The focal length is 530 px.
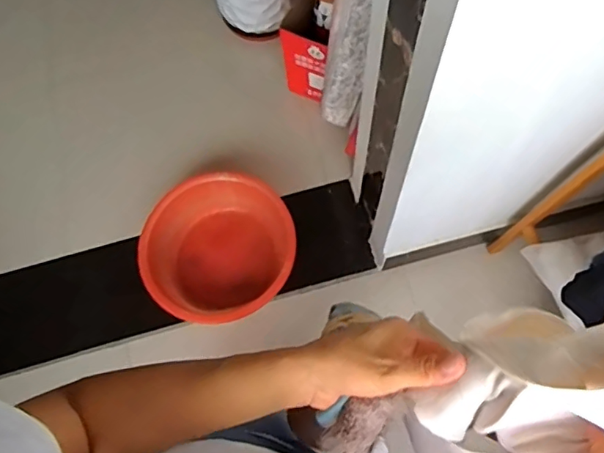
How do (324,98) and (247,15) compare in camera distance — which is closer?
(324,98)

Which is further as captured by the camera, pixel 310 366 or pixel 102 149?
pixel 102 149

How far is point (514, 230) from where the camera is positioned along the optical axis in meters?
1.375

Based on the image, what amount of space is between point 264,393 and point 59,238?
2259mm

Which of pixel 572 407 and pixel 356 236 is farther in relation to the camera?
pixel 356 236

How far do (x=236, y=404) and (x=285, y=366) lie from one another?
51mm

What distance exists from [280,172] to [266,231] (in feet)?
1.722

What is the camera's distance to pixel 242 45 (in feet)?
6.080

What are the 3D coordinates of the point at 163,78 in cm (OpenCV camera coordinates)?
(-51.2, -54.7, 195.8)

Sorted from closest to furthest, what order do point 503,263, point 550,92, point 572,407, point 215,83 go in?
point 572,407 → point 550,92 → point 503,263 → point 215,83

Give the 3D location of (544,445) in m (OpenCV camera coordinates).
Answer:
(0.156, 0.141, 0.342)

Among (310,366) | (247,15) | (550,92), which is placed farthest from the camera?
(247,15)

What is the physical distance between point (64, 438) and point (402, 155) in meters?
0.766

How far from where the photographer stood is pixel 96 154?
212.7 centimetres

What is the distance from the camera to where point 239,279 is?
150.6 centimetres

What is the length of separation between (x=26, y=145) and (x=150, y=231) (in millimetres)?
1034

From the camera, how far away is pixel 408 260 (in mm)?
1512

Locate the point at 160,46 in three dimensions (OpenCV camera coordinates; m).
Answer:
(-0.498, -0.635, 1.876)

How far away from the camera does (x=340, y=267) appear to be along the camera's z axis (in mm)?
1516

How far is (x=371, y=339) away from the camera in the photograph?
0.390m

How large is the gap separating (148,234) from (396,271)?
28.47 inches

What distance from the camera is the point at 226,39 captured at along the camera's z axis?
6.082ft

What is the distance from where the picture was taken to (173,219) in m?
1.453
